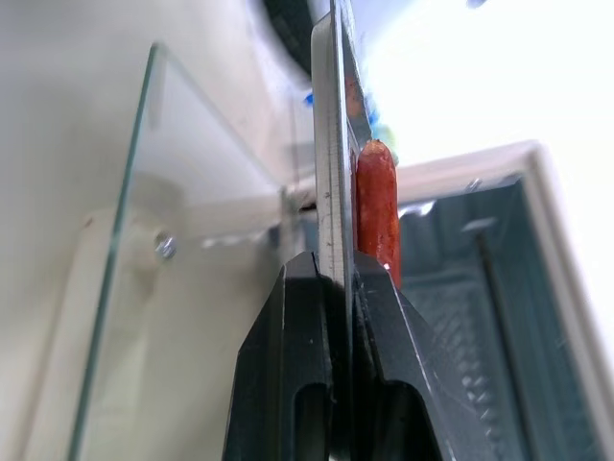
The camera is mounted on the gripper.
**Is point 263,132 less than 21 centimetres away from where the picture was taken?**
No

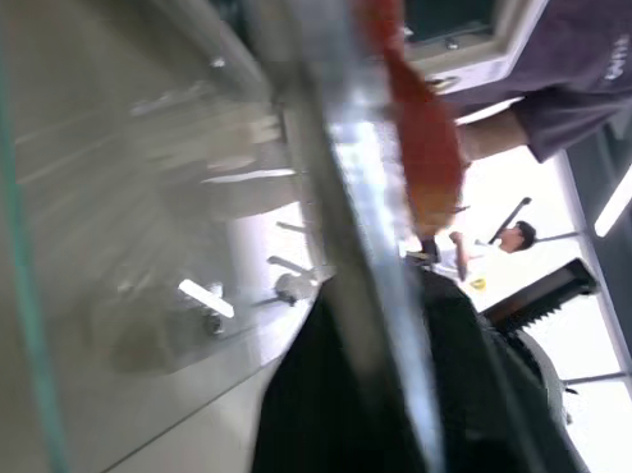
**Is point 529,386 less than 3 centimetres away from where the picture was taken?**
No

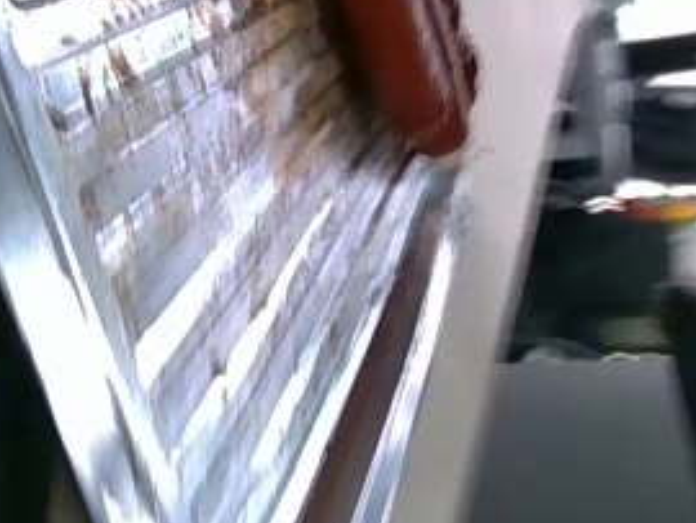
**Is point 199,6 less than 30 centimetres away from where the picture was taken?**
Yes

